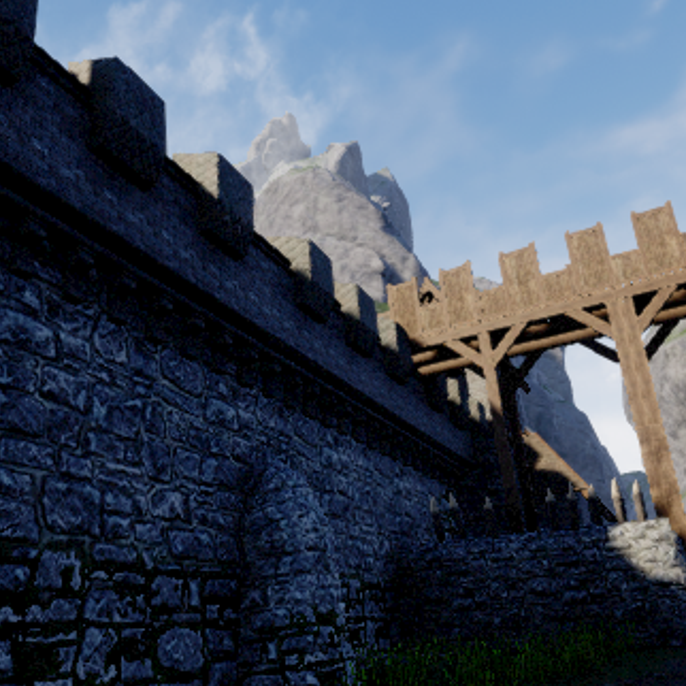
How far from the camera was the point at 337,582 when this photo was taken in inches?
534

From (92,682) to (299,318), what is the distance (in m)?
10.0

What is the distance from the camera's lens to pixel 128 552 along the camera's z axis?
10.4 m

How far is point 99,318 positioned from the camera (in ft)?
36.5

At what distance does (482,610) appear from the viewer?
18.9 meters

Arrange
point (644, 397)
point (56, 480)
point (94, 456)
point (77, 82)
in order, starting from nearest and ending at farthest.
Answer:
1. point (56, 480)
2. point (94, 456)
3. point (77, 82)
4. point (644, 397)

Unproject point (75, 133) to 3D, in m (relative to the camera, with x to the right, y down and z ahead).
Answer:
(-4.41, -3.40, 11.01)

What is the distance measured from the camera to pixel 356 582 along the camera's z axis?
58.1 feet

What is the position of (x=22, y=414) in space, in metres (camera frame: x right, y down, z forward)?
(-4.54, 1.02, 9.19)

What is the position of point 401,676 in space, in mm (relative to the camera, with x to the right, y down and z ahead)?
(1102, 6578, 13165)

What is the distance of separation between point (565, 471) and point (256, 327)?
65.8 ft

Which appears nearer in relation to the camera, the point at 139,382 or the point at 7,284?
the point at 7,284

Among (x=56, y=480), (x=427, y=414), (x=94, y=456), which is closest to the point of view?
(x=56, y=480)

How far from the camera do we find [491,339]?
22.6 m

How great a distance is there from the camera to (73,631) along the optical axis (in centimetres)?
903

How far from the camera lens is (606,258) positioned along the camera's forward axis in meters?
21.6

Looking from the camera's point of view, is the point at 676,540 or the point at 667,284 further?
the point at 667,284

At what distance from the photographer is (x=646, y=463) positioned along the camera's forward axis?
19.3m

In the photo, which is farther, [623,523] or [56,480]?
[623,523]

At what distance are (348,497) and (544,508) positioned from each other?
14.6 meters

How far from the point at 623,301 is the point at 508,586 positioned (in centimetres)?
900

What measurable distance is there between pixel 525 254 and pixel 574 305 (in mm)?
2437

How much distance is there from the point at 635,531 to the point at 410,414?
790 centimetres
